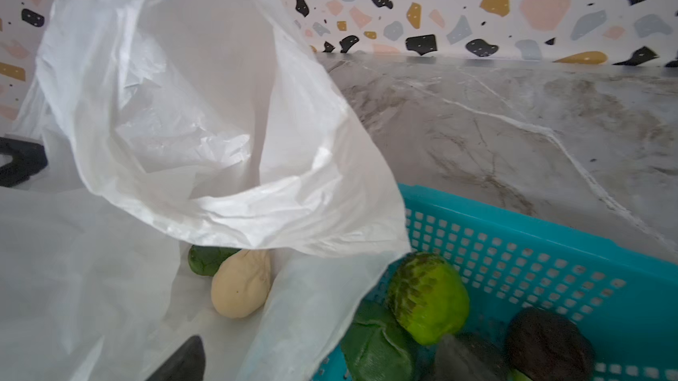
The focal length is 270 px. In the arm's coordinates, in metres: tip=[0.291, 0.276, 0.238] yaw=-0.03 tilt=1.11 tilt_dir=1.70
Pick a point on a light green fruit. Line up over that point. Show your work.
Light green fruit: at (427, 300)
Where the gripper would land: (375, 376)
Error right in the image ≈ 0.051 m
Error up in the image ≈ 0.050 m
Image right, in the arm's axes = (cos(yaw), sin(yaw)) = (cos(-0.03), sin(-0.03)) = (1.000, -0.030)
Image up, in the arm's axes = (-sin(yaw), cos(yaw)) = (0.030, 1.000)
Move = error right * image right + error up * image up = 0.051 * (1.000, -0.030) + 0.050 * (0.030, 1.000) = (0.052, 0.048) m
Target = tip + move = (0.291, 0.276) + (0.052, 0.048) = (0.343, 0.324) m
Length of the move = sqrt(0.052^2 + 0.048^2) = 0.071 m
Lined up before moving (within 0.02 m)? 0.071 >= 0.02, so no
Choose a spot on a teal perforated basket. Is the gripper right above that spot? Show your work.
Teal perforated basket: at (638, 303)
Where the gripper would land: (375, 376)
Error right in the image ≈ 0.185 m
Error up in the image ≈ 0.036 m
Image right, in the arm's axes = (cos(yaw), sin(yaw)) = (cos(-0.03), sin(-0.03)) = (1.000, -0.030)
Image up, in the arm's axes = (-sin(yaw), cos(yaw)) = (0.030, 1.000)
Move = error right * image right + error up * image up = 0.185 * (1.000, -0.030) + 0.036 * (0.030, 1.000) = (0.186, 0.030) m
Target = tip + move = (0.291, 0.276) + (0.186, 0.030) = (0.477, 0.306) m
Length of the move = sqrt(0.186^2 + 0.030^2) = 0.188 m
Lined up (within 0.02 m)? 0.188 >= 0.02, so no
